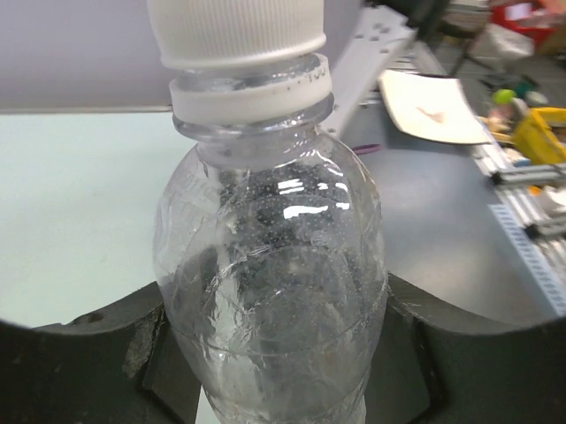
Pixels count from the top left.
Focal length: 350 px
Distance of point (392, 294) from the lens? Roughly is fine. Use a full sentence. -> Point (392, 294) sits 9 centimeters from the camera.
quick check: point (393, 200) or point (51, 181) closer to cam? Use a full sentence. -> For point (393, 200) versus point (51, 181), closer to the camera is point (51, 181).
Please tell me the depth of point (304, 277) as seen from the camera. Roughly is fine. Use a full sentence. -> Point (304, 277) appears at a camera distance of 8 centimeters.
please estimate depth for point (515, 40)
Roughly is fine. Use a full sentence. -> The camera is separated from point (515, 40) by 263 centimeters.
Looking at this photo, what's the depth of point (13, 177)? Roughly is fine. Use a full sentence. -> The camera sees point (13, 177) at a depth of 48 centimeters.
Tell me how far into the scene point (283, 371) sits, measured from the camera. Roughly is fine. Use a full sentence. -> The picture puts point (283, 371) at a depth of 8 centimeters.
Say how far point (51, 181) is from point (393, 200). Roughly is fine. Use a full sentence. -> Taking depth into account, point (51, 181) and point (393, 200) are 54 centimeters apart.
